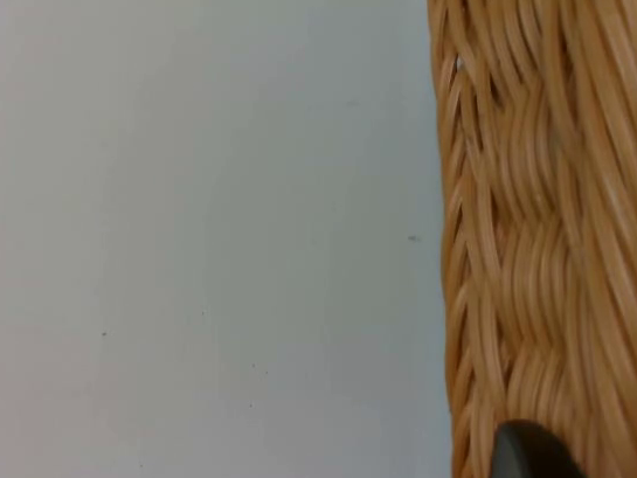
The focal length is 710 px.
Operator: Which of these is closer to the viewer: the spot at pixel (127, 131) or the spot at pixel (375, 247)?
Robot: The spot at pixel (127, 131)
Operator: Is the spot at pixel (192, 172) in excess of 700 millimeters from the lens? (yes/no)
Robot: No
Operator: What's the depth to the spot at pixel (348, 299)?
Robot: 319 millimeters
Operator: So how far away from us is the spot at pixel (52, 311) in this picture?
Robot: 254 millimeters
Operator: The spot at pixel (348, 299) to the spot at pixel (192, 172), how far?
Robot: 89 millimeters
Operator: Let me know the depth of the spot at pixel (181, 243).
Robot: 285 millimeters
